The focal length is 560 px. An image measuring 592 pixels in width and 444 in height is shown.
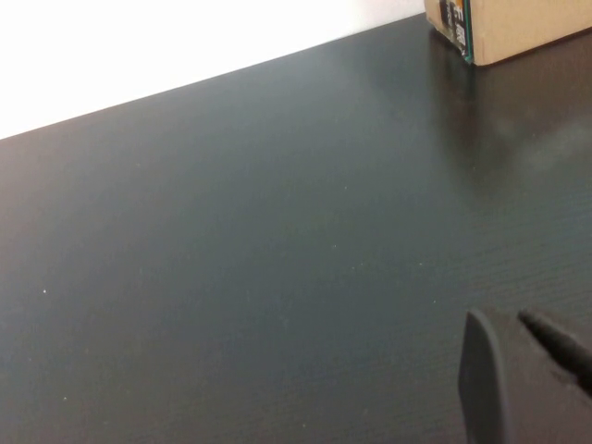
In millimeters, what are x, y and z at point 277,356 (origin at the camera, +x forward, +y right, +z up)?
(300, -8, -68)

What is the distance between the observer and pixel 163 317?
1.135 feet

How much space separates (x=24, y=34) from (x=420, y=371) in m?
0.493

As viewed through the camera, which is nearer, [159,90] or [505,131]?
[505,131]

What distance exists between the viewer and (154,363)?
1.054 feet

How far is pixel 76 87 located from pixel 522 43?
0.426 meters

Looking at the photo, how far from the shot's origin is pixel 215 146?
47.9 cm

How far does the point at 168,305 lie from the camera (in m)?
0.352

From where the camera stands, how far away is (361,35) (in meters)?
0.544

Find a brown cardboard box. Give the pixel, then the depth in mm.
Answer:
(518,28), 425 mm

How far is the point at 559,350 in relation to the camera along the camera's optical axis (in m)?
0.090

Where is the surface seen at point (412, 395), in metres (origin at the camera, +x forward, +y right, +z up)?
(0.262, 0.056, -0.078)

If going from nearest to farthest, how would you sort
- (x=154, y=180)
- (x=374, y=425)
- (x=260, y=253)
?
(x=374, y=425)
(x=260, y=253)
(x=154, y=180)

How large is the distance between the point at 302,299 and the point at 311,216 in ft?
0.230

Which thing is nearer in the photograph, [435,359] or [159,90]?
[435,359]

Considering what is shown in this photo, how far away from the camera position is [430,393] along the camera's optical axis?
260mm

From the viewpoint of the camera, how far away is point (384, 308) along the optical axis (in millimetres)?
302

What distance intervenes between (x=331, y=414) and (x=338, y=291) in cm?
7.4
